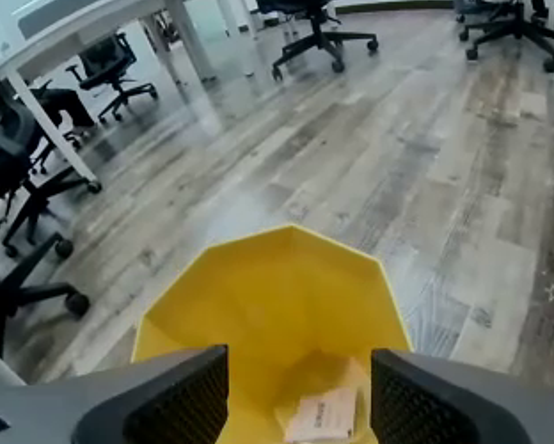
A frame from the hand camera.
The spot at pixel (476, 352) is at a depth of 33.6 centimetres.
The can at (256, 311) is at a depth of 29.9 centimetres.
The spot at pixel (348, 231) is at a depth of 57.7 centimetres.
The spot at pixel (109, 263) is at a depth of 78.7 centimetres.
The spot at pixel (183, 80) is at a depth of 230.4 centimetres.
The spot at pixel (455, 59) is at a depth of 103.2 centimetres.
